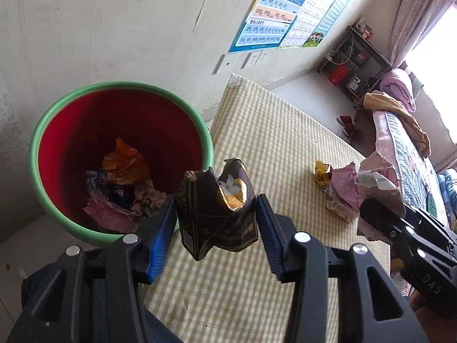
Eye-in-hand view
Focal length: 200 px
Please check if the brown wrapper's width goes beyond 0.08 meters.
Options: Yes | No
No
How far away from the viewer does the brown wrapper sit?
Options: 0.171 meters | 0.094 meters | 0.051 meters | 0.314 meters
0.094 meters
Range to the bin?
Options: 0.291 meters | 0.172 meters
0.291 meters
